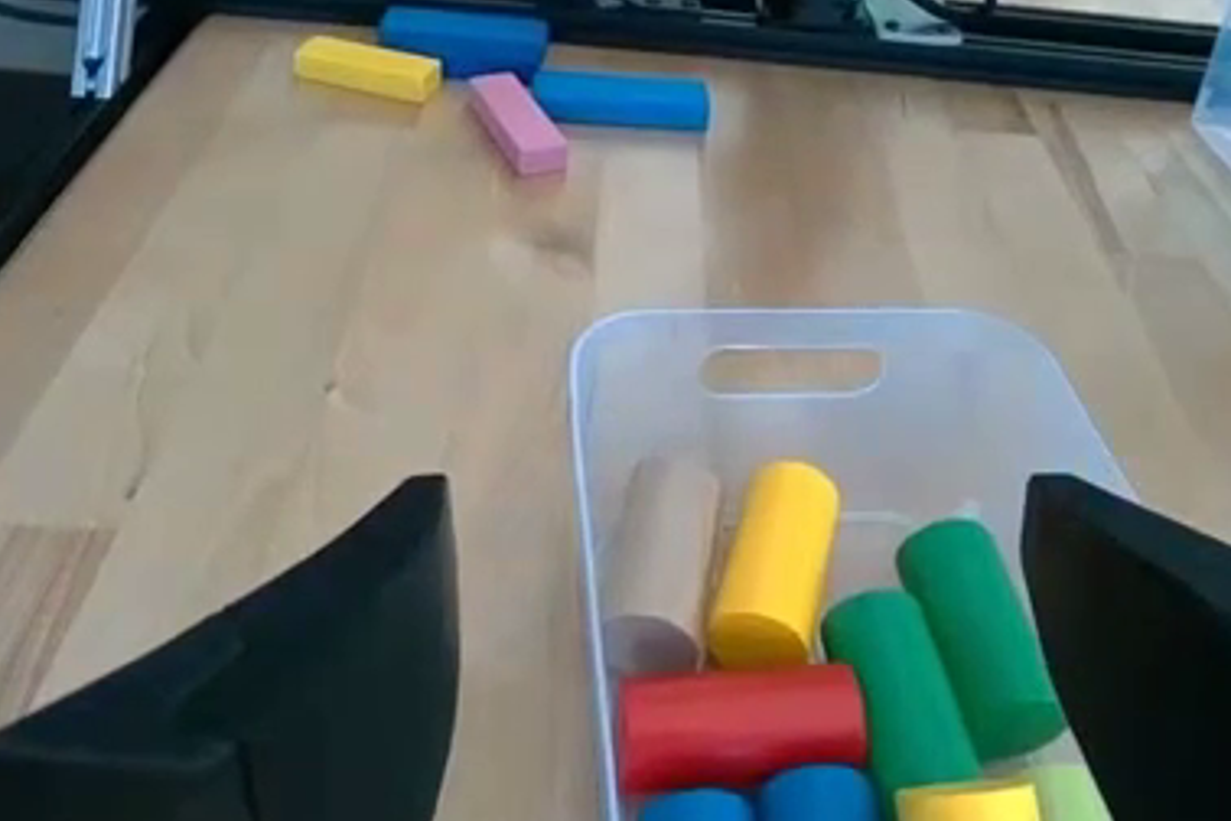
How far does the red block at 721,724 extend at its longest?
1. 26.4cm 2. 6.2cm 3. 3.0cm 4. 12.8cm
2
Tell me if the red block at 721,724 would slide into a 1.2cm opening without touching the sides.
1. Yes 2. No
2
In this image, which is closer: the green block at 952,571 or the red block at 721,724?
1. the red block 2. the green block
1
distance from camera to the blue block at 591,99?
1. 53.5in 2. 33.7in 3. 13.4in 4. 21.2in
4
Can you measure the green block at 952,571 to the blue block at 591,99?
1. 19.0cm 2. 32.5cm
2
